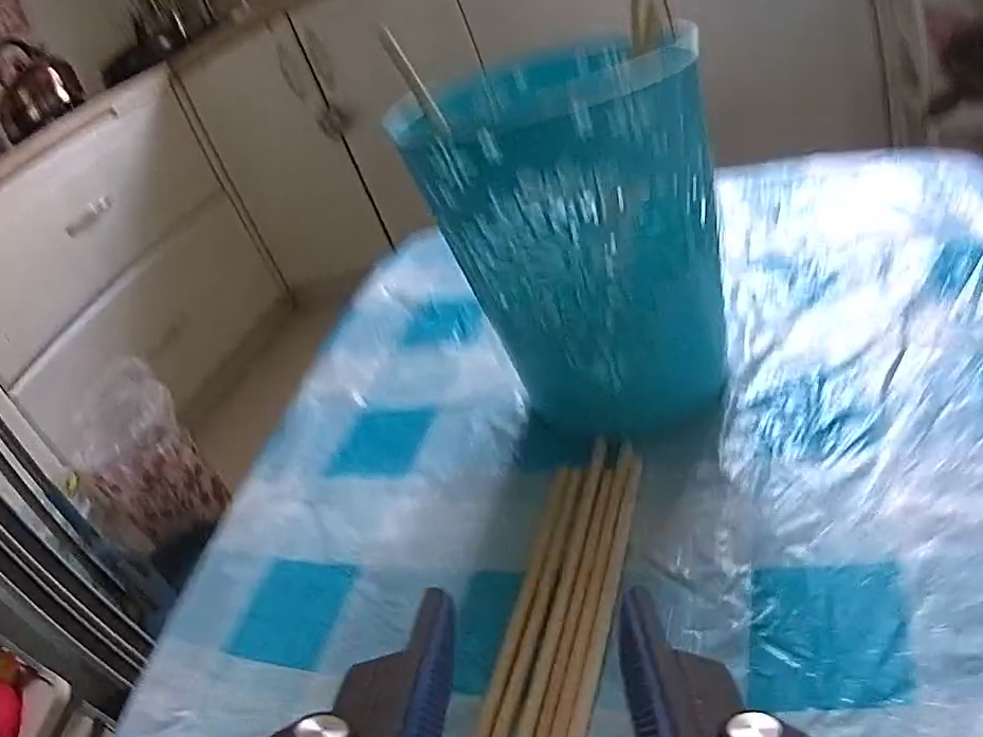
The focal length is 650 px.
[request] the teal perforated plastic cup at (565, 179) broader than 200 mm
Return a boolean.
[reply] false
